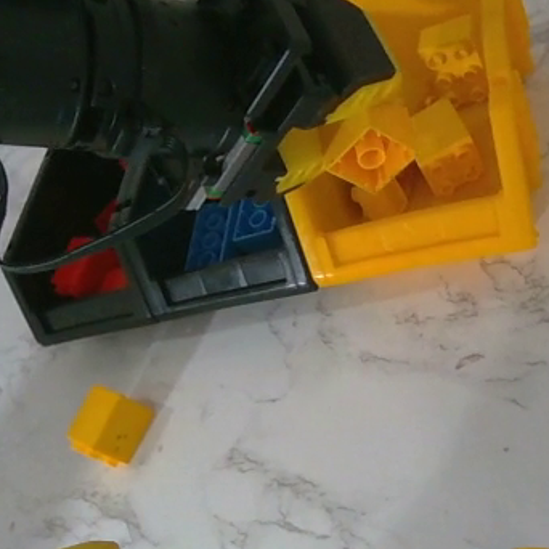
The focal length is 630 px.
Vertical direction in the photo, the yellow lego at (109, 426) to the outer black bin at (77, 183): up.
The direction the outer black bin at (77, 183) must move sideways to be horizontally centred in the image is right.
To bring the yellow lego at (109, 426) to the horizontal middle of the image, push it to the right.
